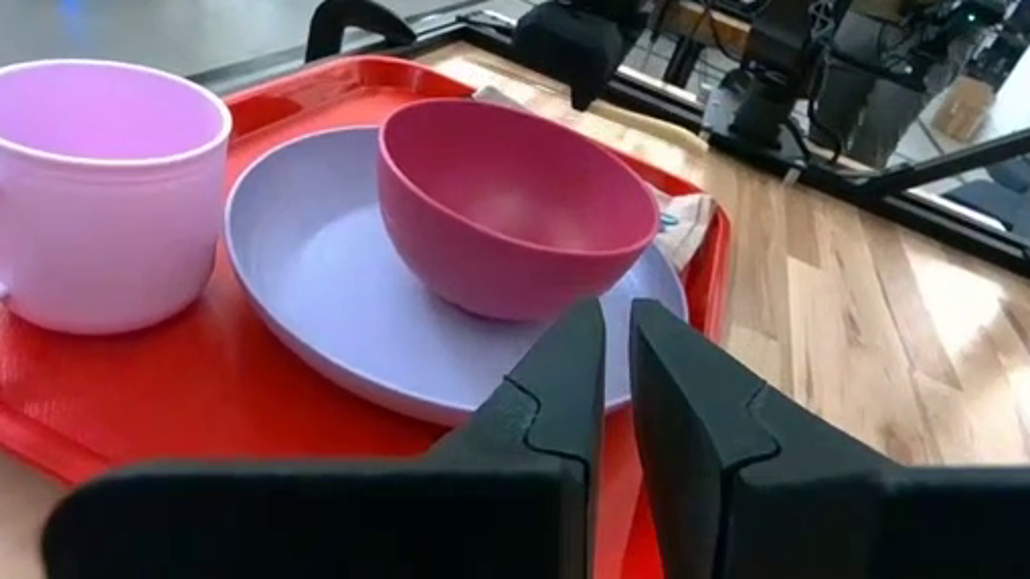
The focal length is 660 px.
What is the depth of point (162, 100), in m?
0.290
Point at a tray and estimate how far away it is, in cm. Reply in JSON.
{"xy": [187, 389], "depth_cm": 26.9}
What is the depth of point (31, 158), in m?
0.219
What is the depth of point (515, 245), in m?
0.281
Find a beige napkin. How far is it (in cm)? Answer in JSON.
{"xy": [687, 211], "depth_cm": 53.2}
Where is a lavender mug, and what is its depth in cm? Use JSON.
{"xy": [98, 134], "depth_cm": 28.9}
